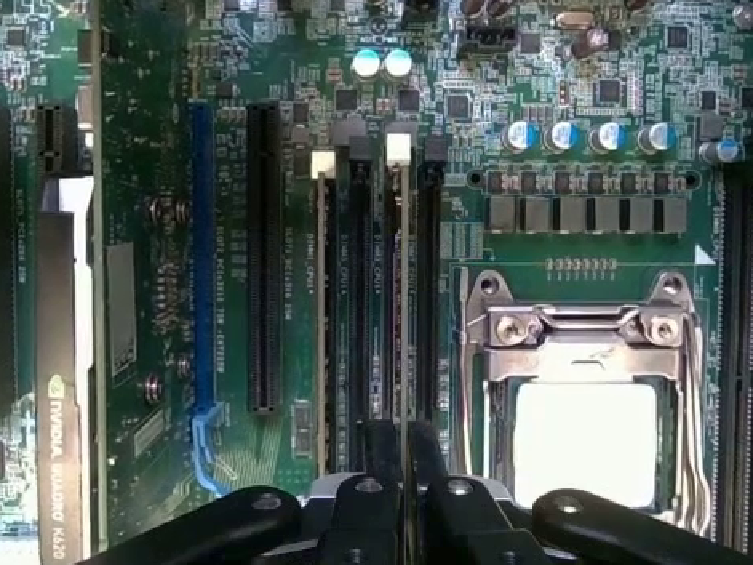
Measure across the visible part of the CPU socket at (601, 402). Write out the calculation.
Actual size ≈ 7.2 cm
Opposite edges: (467, 402), (702, 402)
Size in pixels = 702 − 467 = 235 px
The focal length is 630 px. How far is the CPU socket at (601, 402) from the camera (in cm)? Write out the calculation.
Distance from the camera = focal length × actual size / size in pixels = 630 × 7.2 / 235 = 19.3 cm
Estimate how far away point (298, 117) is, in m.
0.19
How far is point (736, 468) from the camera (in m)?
0.19
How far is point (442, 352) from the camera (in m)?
0.19
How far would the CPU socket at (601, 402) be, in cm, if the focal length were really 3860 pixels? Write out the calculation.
Distance from the camera = focal length × actual size / size in pixels = 3860 × 7.2 / 235 = 118.3 cm
